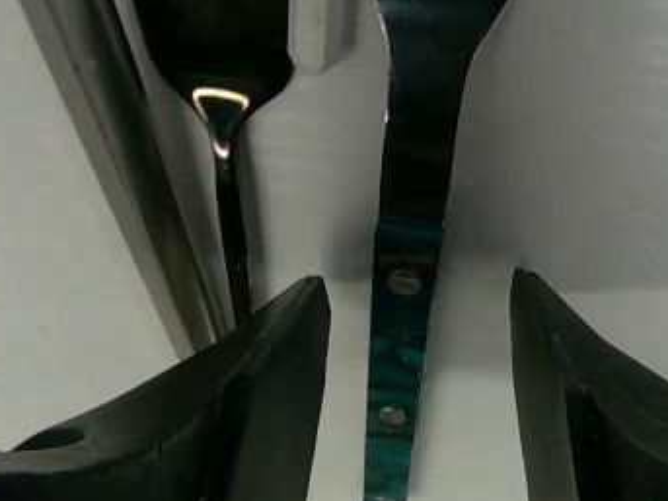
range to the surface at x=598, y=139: 12 centimeters
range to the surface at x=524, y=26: 11 centimeters
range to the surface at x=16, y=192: 16 centimeters
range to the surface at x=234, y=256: 16 centimeters
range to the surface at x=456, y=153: 13 centimeters
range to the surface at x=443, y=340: 17 centimeters
